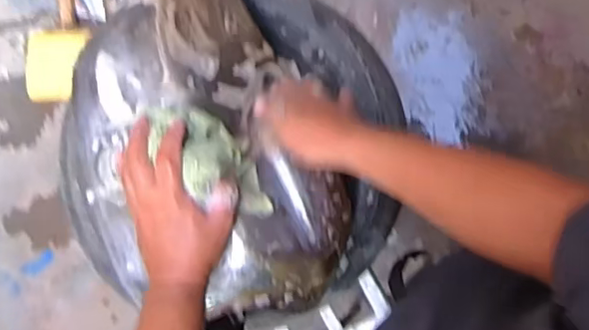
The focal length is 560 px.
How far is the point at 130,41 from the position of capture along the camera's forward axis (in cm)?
66.6

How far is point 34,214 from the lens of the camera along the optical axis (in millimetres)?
1913

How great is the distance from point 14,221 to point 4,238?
6.9cm

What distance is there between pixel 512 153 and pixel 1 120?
1.605m

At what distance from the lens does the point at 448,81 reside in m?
1.515

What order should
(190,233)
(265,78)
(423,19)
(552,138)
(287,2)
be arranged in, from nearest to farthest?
(190,233)
(265,78)
(287,2)
(552,138)
(423,19)

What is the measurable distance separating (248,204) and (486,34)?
1151mm

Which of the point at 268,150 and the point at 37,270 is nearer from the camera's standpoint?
the point at 268,150

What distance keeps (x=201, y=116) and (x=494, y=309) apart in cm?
34.5

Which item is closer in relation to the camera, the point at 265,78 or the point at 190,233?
the point at 190,233

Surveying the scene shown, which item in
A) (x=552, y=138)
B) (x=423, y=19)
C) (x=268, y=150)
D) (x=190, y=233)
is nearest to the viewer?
(x=190, y=233)

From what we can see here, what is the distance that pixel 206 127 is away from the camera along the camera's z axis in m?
0.589

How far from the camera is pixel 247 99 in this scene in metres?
0.667

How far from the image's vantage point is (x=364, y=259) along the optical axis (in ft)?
2.615

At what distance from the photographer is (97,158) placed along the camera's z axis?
64.2 centimetres

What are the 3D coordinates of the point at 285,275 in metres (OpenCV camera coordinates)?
(-0.009, 0.122, 0.617)

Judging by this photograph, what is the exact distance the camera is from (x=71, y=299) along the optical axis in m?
1.852

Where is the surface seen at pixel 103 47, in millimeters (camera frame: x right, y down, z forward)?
(-220, -137, 679)

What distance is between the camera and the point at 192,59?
0.646 m

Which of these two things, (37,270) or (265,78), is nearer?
(265,78)

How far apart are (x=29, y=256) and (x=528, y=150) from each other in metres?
1.566

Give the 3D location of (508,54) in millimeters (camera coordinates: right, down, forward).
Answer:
(588, -304, 1482)

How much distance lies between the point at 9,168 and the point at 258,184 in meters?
1.600
